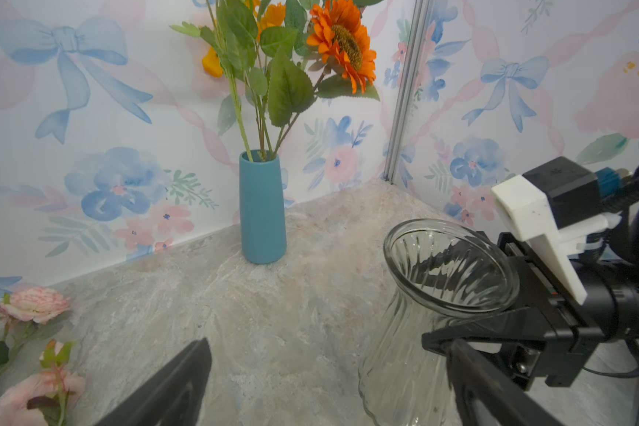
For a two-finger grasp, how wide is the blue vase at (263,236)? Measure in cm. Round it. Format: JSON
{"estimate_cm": 8}
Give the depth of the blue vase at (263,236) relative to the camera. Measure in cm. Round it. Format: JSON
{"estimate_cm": 50}
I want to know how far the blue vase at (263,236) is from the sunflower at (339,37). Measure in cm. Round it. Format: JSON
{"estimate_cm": 35}
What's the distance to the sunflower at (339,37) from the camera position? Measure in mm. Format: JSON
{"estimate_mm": 281}
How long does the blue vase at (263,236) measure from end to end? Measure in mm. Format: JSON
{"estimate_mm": 214}
